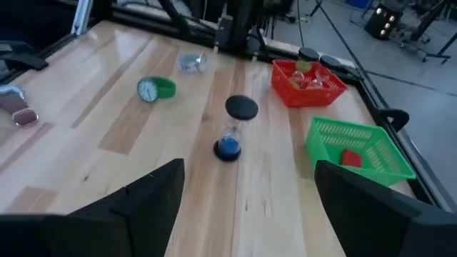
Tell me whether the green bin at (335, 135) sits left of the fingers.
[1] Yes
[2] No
[2]
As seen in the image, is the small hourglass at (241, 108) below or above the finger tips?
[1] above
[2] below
[1]
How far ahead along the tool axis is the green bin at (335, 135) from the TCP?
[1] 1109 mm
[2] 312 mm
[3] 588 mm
[2]
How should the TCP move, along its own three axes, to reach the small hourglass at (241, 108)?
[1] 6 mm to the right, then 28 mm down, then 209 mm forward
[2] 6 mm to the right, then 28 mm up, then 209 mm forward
[1]
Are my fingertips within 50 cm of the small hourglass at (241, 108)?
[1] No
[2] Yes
[2]
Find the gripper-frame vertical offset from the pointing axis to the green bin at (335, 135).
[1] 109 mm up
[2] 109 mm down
[2]
